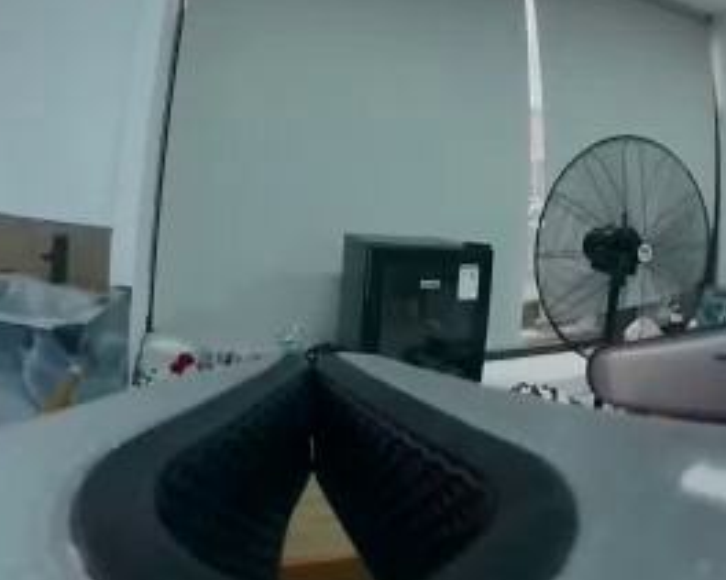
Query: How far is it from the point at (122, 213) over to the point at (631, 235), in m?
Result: around 1.82m
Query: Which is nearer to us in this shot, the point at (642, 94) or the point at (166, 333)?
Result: the point at (166, 333)
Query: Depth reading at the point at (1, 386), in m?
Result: around 0.87m
